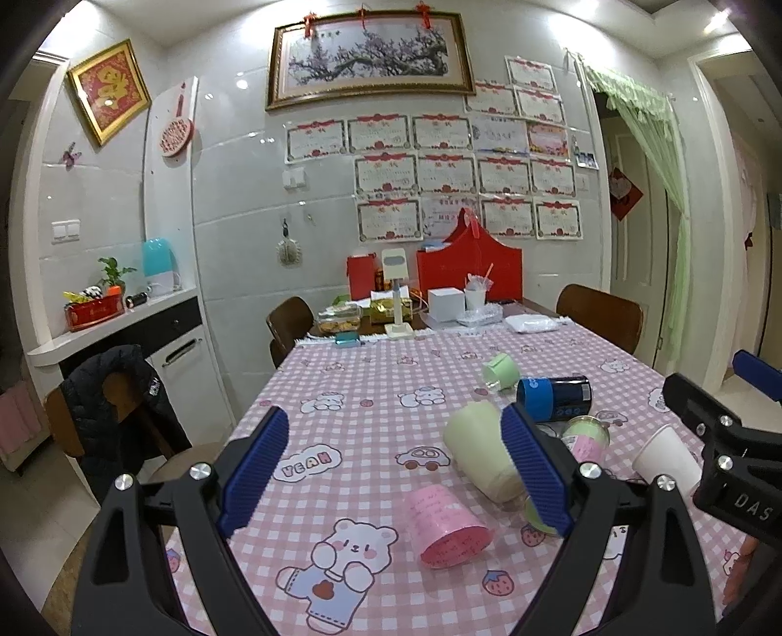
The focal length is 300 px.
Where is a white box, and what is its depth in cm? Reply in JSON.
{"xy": [446, 301], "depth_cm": 91.8}
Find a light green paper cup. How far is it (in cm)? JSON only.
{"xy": [501, 372], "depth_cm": 48.3}
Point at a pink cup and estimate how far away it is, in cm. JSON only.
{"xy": [446, 535], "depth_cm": 19.2}
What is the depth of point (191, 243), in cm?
119.8
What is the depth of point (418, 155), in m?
1.156
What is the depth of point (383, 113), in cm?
109.0
